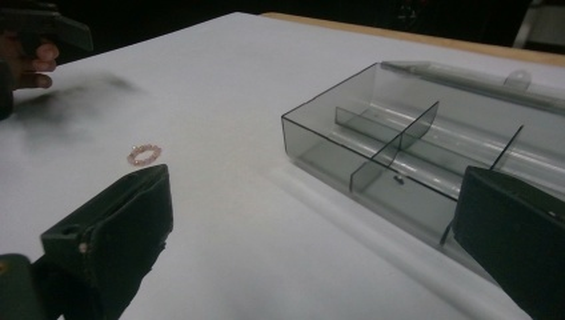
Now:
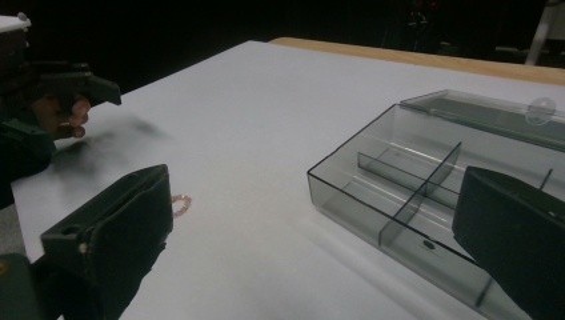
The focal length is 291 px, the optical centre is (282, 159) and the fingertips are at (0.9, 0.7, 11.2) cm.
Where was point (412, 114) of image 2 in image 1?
[393, 73]
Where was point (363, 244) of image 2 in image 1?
[334, 192]
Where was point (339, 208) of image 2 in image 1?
[313, 160]
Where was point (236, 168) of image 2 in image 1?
[211, 123]
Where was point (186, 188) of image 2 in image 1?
[157, 139]
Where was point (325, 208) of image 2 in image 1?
[299, 159]
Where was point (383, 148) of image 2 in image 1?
[362, 109]
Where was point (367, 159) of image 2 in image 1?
[345, 114]
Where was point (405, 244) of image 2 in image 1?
[376, 191]
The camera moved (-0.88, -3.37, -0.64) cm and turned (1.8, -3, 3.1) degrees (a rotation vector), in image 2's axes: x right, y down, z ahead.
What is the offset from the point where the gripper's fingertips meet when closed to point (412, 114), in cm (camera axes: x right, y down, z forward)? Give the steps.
Match in image 1: (393, 73)
Lens distortion: small
Corrected for the turn = (393, 73) rotated by (-1.8, 3, -3.1) degrees = (405, 75)
Parallax in y = 75 - 114 = -39 px
Pixels from centre = 75 - 159 = -84 px
Depth = (focal length * move down - pixels from centre * move ahead) / parallax = (291 * (-3.37) - (-84) * (-0.64)) / (-39) = (-980.67 - 53.76) / (-39) = -1034.43 / (-39) = 26.5 cm
Right of the camera ≈ 11.9 cm
Down from the camera ≈ -4.2 cm
From the fingertips = (right, down, depth) - fingertips = (11.9, -4.2, 26.5) - (0.9, 0.7, 11.2) = (11.0, -4.9, 15.3) cm
Between the fingers? no
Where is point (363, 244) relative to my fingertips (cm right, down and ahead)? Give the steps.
Match in image 1: (334, 192)
Lens distortion: small
Corrected for the turn = (334, 192) rotated by (-1.8, 3, -3.1) degrees = (352, 198)
Parallax in y = 198 - 244 = -46 px
Pixels from centre = 198 - 159 = 39 px
Depth = (focal length * move down - pixels from centre * move ahead) / parallax = (291 * (-3.37) - 39 * (-0.64)) / (-46) = (-980.67 - (-24.96)) / (-46) = -955.71 / (-46) = 20.8 cm
Right of the camera = (x - centre x) * depth / focal length = (363 - 282) * 20.8 / 291 = 5.8 cm
Down from the camera = (y - centre y) * depth / focal length = (244 - 159) * 20.8 / 291 = 6.1 cm
From the fingertips = (right, down, depth) - fingertips = (5.8, 6.1, 20.8) - (0.9, 0.7, 11.2) = (4.9, 5.4, 9.6) cm
Between the fingers? no
